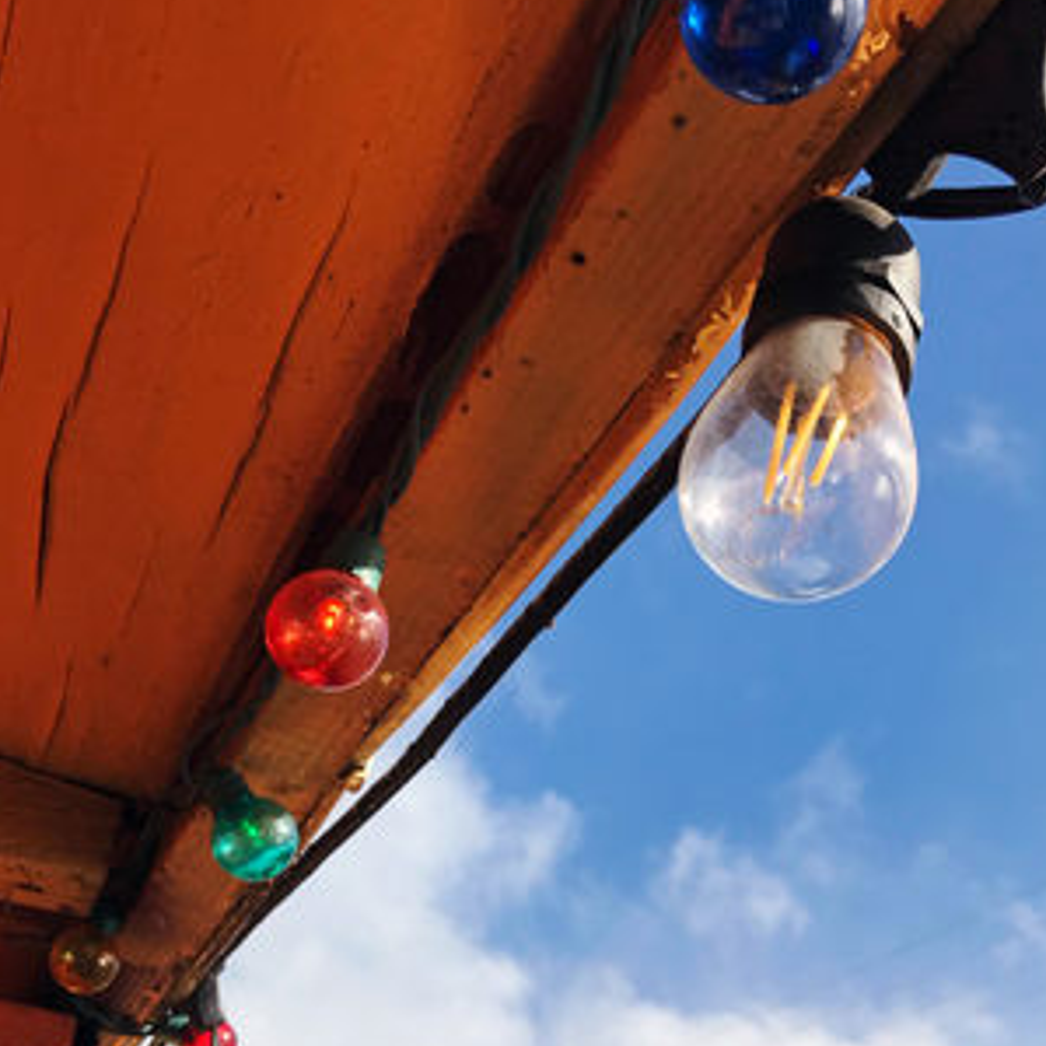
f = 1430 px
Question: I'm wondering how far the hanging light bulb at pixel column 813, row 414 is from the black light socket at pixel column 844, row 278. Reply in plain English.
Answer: It comes to 1.5 inches.

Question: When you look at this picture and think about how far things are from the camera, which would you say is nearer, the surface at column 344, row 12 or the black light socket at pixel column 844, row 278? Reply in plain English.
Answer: The black light socket at pixel column 844, row 278.

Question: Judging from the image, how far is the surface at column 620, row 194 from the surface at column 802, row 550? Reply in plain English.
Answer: Roughly 5.1 inches in a straight line.

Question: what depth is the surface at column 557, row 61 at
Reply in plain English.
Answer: Close to 18.0 inches.

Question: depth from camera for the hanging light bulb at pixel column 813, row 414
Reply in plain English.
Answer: The hanging light bulb at pixel column 813, row 414 sits about 14.7 inches away.

